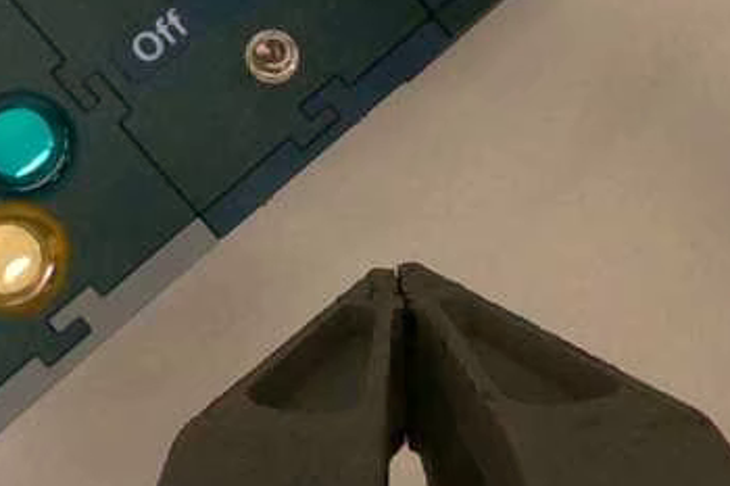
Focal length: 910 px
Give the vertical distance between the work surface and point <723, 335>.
Measured up from the work surface, point <723, 335> is at 0.0 inches.
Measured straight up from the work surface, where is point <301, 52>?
Relative to the work surface, the height of point <301, 52> is 3.4 inches.
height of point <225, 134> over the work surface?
Measured up from the work surface, point <225, 134> is at 3.4 inches.
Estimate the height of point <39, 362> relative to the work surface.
Measured up from the work surface, point <39, 362> is at 3.4 inches.
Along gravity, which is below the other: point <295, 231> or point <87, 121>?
The one that's lower is point <295, 231>.
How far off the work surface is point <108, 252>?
Measured up from the work surface, point <108, 252> is at 3.4 inches.
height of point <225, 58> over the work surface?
Measured up from the work surface, point <225, 58> is at 3.4 inches.
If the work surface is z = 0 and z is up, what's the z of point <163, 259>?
Point <163, 259> is 3.4 inches above the work surface.
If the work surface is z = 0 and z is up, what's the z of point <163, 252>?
Point <163, 252> is 3.4 inches above the work surface.
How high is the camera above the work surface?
The camera is 14.6 inches above the work surface.
